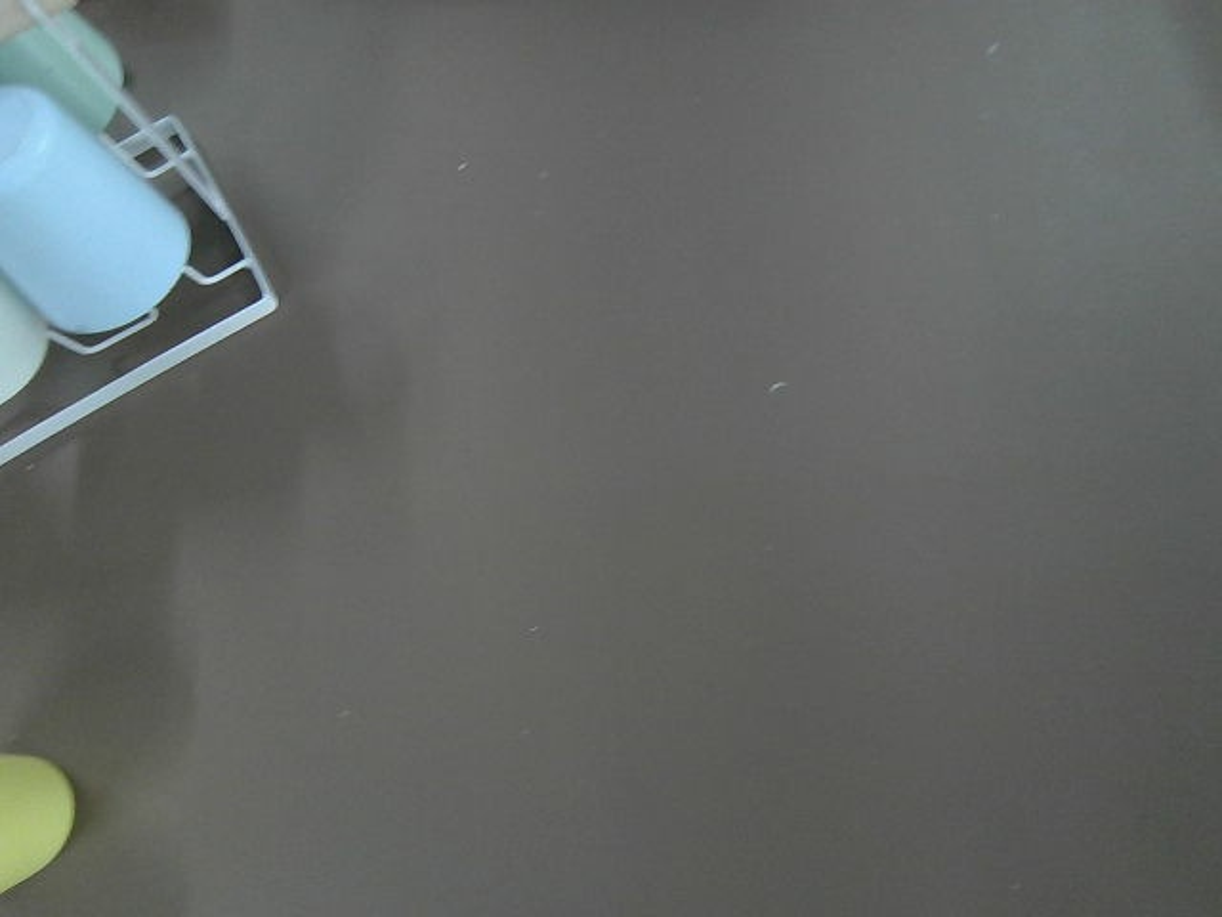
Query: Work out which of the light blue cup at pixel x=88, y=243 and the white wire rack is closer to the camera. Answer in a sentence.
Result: Depth-wise, of the light blue cup at pixel x=88, y=243 and the white wire rack, the nearer is the light blue cup.
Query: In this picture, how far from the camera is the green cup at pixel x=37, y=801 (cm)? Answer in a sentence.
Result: The estimated depth of the green cup at pixel x=37, y=801 from the camera is 41.4 centimeters.
